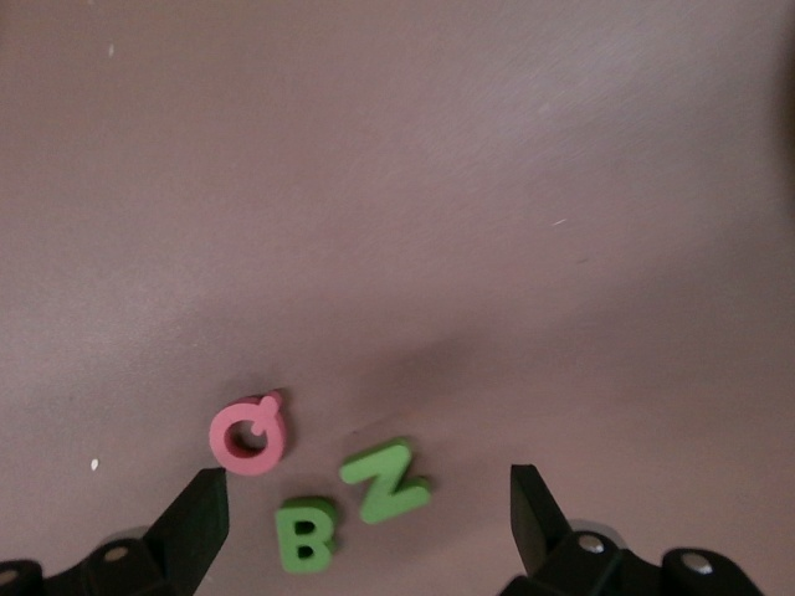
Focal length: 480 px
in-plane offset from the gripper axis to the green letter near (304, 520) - Left by 3 centimetres, down by 5 centimetres.
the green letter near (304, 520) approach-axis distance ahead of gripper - 5 centimetres.
